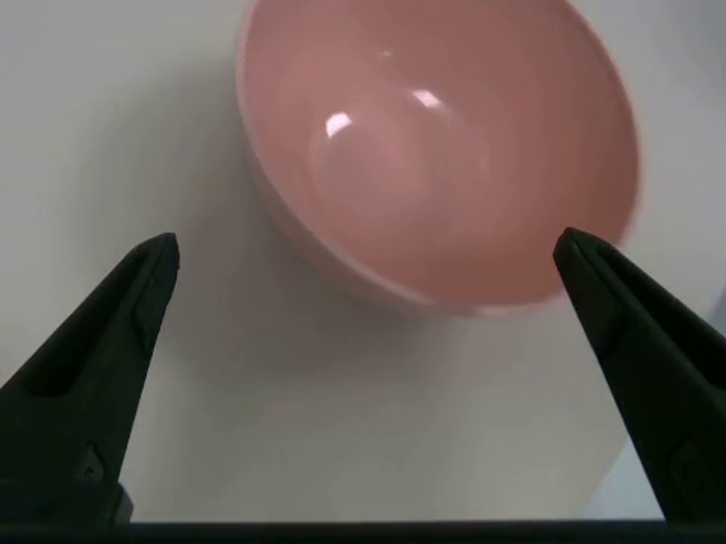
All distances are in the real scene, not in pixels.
Going straight from pixel column 442, row 218 to pixel column 282, row 383 covers 10.6 cm.
From the camera's viewpoint, the closer of pixel column 442, row 218 and pixel column 46, row 482 is pixel column 46, row 482.
The scene depth at pixel column 71, row 277 is 19.5 cm.
The distance between the lens and pixel column 475, row 61 is 22.5 cm.
Of pixel column 282, row 383 and pixel column 701, row 374, the more remote from the camera is pixel column 282, row 383.
Pixel column 97, row 194 lies at roughly 20.9 cm from the camera.
